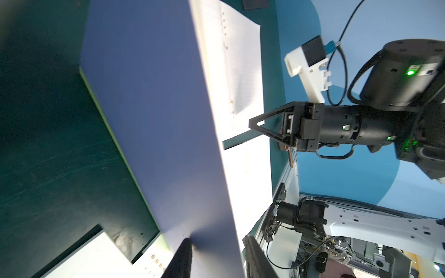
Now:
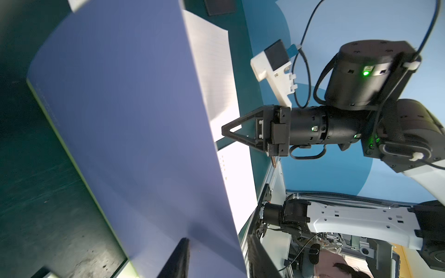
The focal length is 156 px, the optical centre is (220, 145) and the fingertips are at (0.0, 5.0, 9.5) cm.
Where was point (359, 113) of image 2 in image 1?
[396, 114]
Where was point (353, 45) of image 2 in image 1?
[398, 44]
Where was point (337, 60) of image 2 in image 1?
[378, 58]
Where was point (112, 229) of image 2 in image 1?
[147, 203]
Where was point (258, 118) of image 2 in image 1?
[288, 113]
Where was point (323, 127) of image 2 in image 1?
[355, 127]
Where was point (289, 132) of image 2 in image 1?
[320, 128]
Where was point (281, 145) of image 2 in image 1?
[310, 141]
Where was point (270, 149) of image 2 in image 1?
[298, 144]
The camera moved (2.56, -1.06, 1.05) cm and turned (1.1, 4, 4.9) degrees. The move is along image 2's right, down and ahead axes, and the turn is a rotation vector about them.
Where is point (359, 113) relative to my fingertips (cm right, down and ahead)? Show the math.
Match in image 1: (396, 114)
Lens distortion: small
Corrected for the turn = (396, 114) rotated by (-1.1, -4, -4.9) degrees = (370, 106)
Disparity in x = 370 - 359 = 11 px
Pixels from centre = 370 - 220 = 150 px
Depth = (focal length · move right - pixels from centre · move ahead) / disparity = (156 · 2.56 - 150 · 1.05) / 11 = (399.36 - 157.5) / 11 = 241.86 / 11 = 22.0 cm
Right of the camera ≈ 19.7 cm
Down from the camera ≈ -4.3 cm
From the fingertips = (right, down, depth) - fingertips = (19.7, -4.3, 22.0) - (0.0, 5.0, 9.5) = (19.7, -9.3, 12.5) cm
If I closed now, would that point be between the fingertips? no
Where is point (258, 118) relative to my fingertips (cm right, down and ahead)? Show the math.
Match in image 1: (288, 113)
Lens distortion: small
Corrected for the turn = (288, 113) rotated by (-1.1, -4, -4.9) degrees = (272, 112)
Disparity in x = 272 - 258 = 14 px
Pixels from centre = 272 - 220 = 52 px
Depth = (focal length · move right - pixels from centre · move ahead) / disparity = (156 · 2.56 - 52 · 1.05) / 14 = (399.36 - 54.6) / 14 = 344.76 / 14 = 24.6 cm
Right of the camera ≈ 6.1 cm
Down from the camera ≈ -4.1 cm
From the fingertips = (right, down, depth) - fingertips = (6.1, -4.1, 24.6) - (0.0, 5.0, 9.5) = (6.1, -9.1, 15.1) cm
If I closed now, would that point be between the fingertips? no
